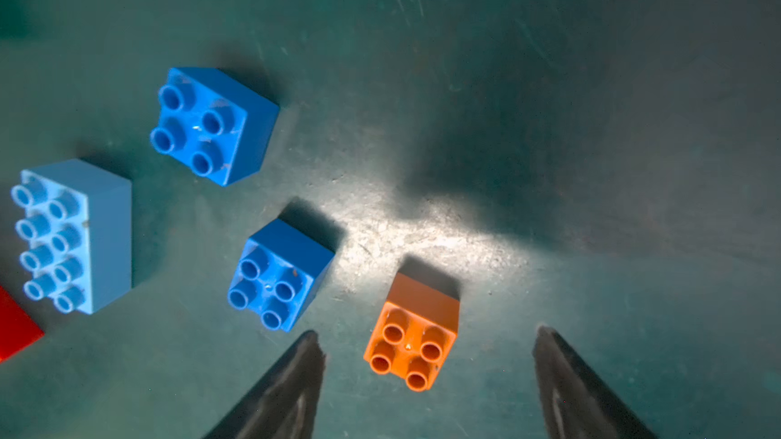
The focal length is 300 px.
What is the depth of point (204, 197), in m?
0.148
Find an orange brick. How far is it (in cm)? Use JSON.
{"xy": [415, 332], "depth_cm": 12.4}
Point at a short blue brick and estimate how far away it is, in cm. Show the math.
Pixel: (213, 131)
Endpoints: (190, 167), (235, 80)
Size in the image = sqrt((235 - 190)**2 + (167 - 80)**2) = 98 px
Actual size ~ 3.6 cm
Depth = focal length * actual size / size in the image = 300 * 3.6 / 98 = 11.0 cm
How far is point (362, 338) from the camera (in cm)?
15.4
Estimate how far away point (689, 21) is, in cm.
9.7
